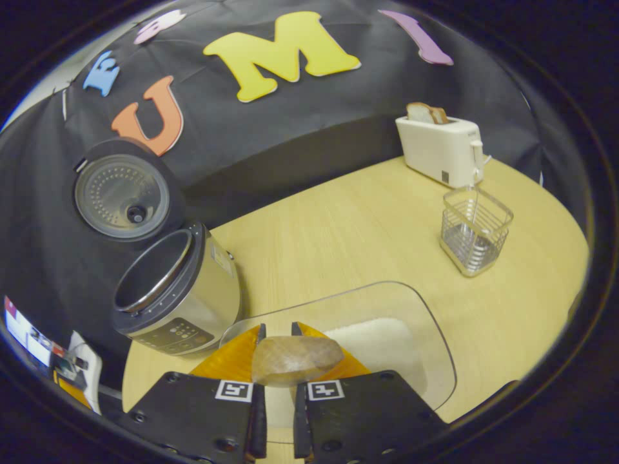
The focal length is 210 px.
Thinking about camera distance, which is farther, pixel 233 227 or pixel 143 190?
pixel 233 227

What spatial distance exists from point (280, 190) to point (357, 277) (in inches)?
16.89

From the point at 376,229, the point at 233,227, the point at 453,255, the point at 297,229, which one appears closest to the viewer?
the point at 453,255

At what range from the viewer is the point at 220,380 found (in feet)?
0.19

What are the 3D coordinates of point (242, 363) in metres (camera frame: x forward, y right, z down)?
(0.083, -0.031, 0.075)

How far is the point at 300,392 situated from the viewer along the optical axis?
0.06 m

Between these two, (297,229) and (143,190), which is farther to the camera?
(297,229)

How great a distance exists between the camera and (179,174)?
581 mm

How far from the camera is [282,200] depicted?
658mm

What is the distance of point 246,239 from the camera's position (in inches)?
21.69

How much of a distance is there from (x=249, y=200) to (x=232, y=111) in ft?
1.09

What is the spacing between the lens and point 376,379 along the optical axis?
0.213 feet

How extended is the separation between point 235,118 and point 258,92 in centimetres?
10.9

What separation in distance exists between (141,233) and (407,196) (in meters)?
0.62

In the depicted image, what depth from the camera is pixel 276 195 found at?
67.0 cm

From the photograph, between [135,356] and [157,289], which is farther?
[135,356]

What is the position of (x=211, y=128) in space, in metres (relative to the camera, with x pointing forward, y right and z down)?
(0.507, -0.266, -0.356)

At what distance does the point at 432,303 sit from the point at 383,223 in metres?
0.22

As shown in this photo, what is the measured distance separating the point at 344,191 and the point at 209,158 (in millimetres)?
416

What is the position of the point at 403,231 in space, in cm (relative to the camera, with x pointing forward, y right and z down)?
(39.1, 18.8, -0.6)

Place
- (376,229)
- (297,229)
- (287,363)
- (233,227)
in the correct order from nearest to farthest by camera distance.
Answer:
(287,363) < (376,229) < (297,229) < (233,227)

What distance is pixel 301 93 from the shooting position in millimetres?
457

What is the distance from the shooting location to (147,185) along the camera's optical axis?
0.30 metres
